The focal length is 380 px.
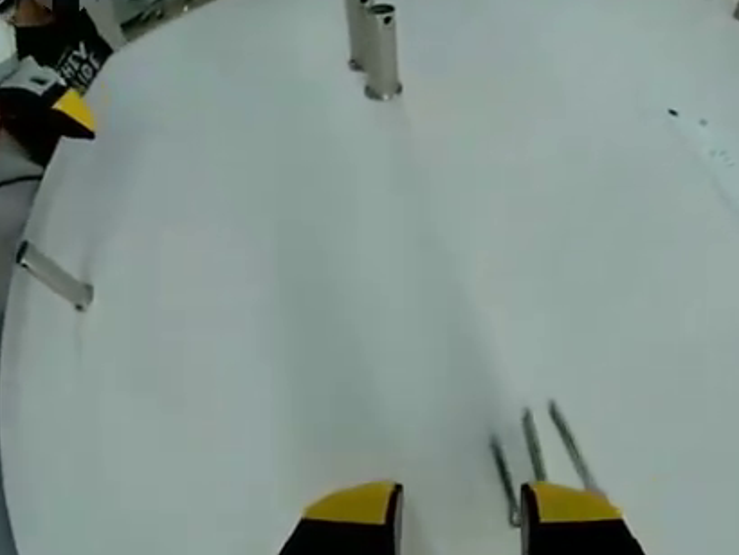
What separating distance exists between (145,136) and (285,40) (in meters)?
0.151

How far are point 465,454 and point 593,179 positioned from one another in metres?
0.163

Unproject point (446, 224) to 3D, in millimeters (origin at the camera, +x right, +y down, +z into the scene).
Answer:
(36, -26, 181)

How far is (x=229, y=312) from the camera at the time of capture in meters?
0.176

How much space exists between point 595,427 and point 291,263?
0.156 metres

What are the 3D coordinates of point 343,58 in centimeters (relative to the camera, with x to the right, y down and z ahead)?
(-2.8, -17.4, 26.9)

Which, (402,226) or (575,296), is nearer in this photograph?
(575,296)

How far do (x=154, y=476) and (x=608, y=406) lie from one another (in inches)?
8.25

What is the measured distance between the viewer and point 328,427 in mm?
144

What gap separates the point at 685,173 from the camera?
18.1cm

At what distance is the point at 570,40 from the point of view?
26.4 cm

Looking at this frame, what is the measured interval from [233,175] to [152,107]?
17.6cm

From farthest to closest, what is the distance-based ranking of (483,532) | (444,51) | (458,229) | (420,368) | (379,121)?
(444,51) > (379,121) > (458,229) > (420,368) > (483,532)

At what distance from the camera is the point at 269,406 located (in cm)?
15.2

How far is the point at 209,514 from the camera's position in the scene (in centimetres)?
13.3

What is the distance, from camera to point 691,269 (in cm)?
15.1

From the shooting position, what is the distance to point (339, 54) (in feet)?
0.898

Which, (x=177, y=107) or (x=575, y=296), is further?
(x=177, y=107)

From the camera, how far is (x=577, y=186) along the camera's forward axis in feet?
0.601

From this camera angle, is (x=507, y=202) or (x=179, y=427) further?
(x=507, y=202)

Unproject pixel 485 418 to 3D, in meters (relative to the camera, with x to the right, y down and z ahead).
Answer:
(0.044, 0.055, 0.137)

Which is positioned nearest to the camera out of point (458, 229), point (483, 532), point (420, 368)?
point (483, 532)

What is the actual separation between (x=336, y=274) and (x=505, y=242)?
8.1 centimetres
